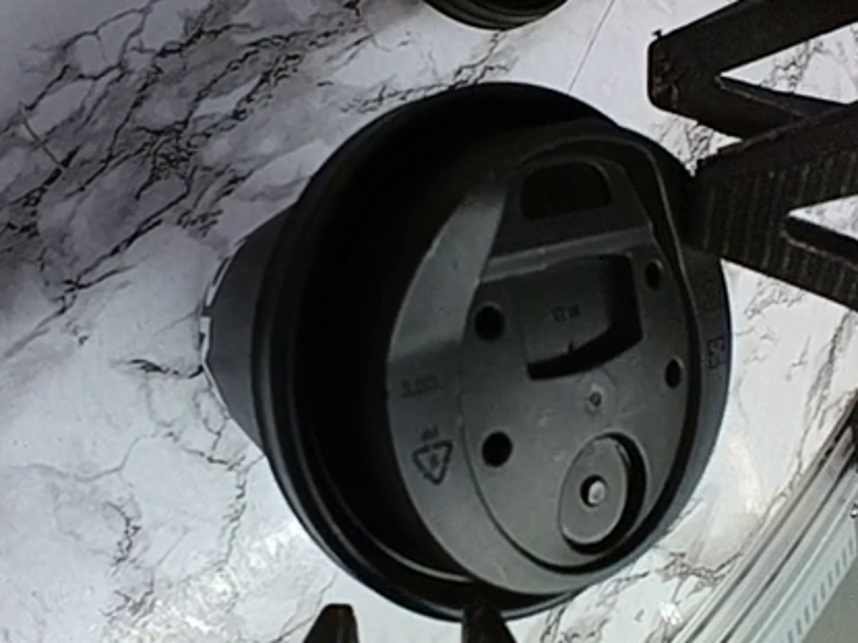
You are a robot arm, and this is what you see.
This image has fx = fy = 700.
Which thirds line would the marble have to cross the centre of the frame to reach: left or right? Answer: right
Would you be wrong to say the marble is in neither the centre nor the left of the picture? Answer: yes
